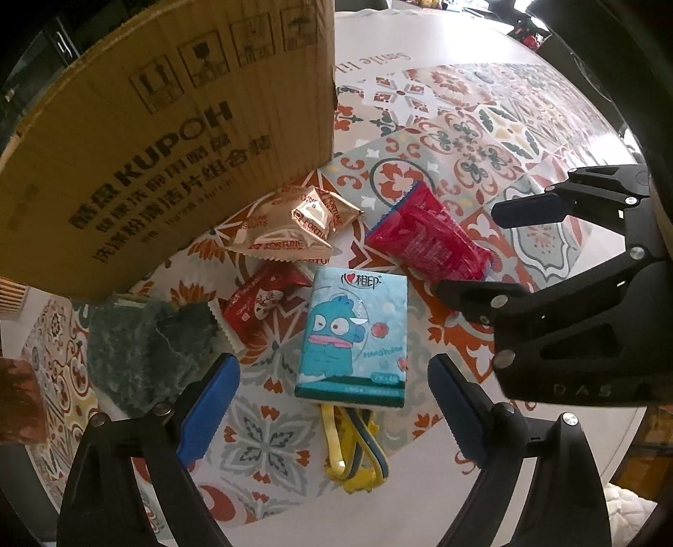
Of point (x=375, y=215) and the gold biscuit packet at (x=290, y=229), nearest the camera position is the gold biscuit packet at (x=290, y=229).
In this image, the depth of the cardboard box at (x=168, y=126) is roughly 82 mm.
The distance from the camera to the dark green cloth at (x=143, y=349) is 118 mm.
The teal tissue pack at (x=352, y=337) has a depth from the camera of 121 mm.
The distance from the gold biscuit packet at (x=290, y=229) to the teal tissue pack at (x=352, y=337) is 60 mm.
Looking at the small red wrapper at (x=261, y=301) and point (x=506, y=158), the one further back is point (x=506, y=158).
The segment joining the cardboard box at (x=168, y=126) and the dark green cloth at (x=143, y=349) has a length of 120 mm.
